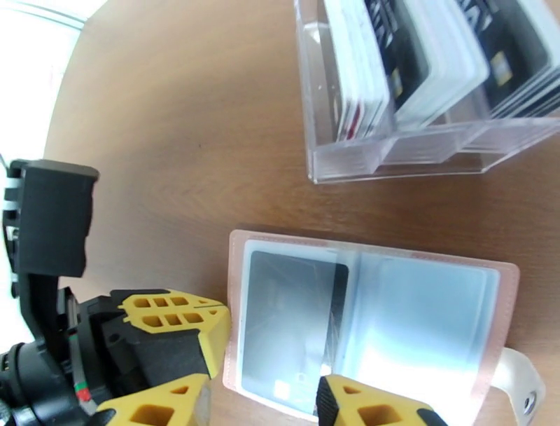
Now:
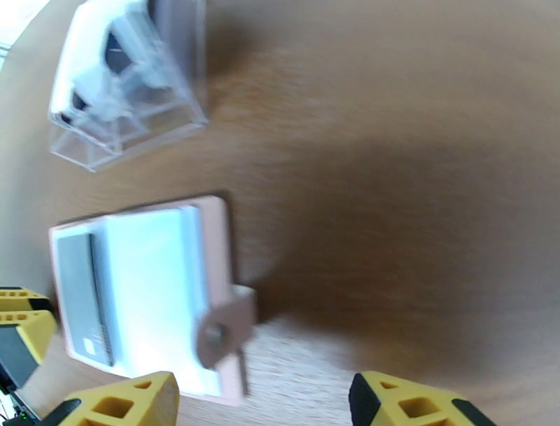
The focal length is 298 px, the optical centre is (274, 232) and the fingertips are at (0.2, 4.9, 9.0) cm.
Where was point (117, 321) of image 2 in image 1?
[350, 368]
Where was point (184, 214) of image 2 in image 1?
[489, 276]
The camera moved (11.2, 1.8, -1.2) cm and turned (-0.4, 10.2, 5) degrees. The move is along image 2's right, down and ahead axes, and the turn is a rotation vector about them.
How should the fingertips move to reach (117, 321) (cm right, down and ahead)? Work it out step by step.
Same point in image 1: (350, 368)
Lens distortion: too large to triangulate
Depth ≈ 16.0 cm
Right of the camera ≈ -9.9 cm
Down from the camera ≈ 5.6 cm
From the fingertips = (right, down, depth) - fingertips = (-9.9, 5.6, 16.0) - (0.2, 4.9, 9.0) = (-10.1, 0.7, 7.0) cm
Between the fingers? no
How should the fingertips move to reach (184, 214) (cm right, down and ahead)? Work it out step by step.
Same point in image 1: (489, 276)
Lens distortion: too large to triangulate
Depth ≈ 13.9 cm
Right of the camera = (x - centre x) · depth / focal length = (184 - 274) · 13.9 / 298 = -4.2 cm
Down from the camera = (y - centre y) · depth / focal length = (214 - 232) · 13.9 / 298 = -0.8 cm
From the fingertips = (right, down, depth) - fingertips = (-4.2, -0.8, 13.9) - (0.2, 4.9, 9.0) = (-4.4, -5.7, 4.9) cm
Between the fingers? no
